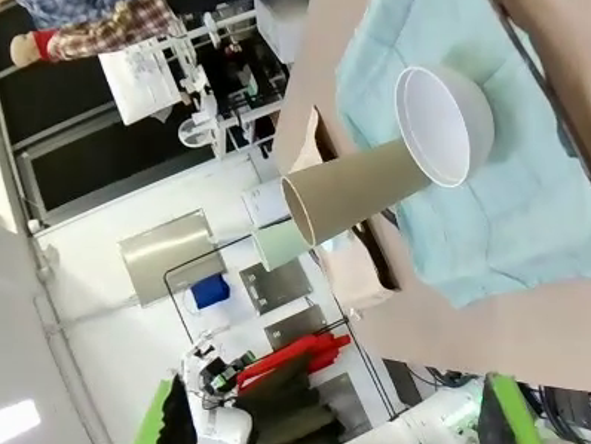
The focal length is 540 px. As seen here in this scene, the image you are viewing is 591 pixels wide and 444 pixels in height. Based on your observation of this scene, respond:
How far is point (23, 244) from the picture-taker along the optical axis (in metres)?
4.296

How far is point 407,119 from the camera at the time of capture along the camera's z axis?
506 millimetres

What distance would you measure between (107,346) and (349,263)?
3.997 meters

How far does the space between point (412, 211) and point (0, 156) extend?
449.8cm

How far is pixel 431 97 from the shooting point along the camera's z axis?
0.495 meters

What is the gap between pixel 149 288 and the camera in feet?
15.248

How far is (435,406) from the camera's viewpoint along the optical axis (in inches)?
44.52

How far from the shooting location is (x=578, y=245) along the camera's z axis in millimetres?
394

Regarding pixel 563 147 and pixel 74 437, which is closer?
pixel 563 147

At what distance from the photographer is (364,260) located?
998 mm

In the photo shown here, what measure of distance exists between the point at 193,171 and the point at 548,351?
14.846ft

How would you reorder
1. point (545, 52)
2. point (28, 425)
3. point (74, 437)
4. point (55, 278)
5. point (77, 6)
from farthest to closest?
point (55, 278)
point (74, 437)
point (28, 425)
point (77, 6)
point (545, 52)

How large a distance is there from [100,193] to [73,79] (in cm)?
116.0

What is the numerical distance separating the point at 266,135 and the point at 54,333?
2438mm

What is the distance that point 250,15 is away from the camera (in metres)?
3.426

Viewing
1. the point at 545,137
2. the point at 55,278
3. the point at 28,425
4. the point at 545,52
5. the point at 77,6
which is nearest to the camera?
the point at 545,52

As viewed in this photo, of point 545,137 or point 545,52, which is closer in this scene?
point 545,52

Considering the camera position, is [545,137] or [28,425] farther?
[28,425]

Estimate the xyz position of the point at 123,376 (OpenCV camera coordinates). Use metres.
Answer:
(-1.532, 1.358, 4.503)

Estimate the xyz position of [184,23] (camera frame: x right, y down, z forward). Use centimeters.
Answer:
(-74.3, -132.1, 338.4)

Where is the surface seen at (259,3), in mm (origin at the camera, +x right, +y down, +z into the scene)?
(-213, -1225, 2868)

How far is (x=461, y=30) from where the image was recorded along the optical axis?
0.442 m

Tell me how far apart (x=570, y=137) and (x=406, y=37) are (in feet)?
0.799
